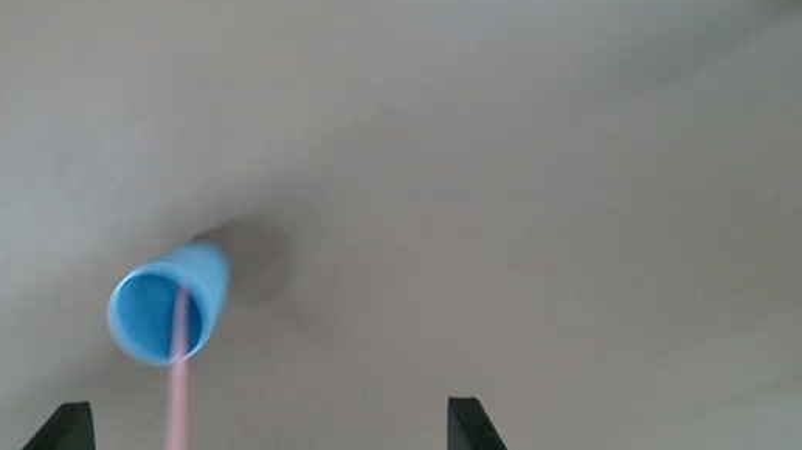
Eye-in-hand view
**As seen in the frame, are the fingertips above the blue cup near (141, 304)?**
No.

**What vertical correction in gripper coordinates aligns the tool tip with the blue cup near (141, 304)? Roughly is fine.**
It's 7 centimeters down.

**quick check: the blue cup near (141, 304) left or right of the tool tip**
Left for the blue cup near (141, 304).

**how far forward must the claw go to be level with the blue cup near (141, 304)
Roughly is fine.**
Roughly 32 centimeters.

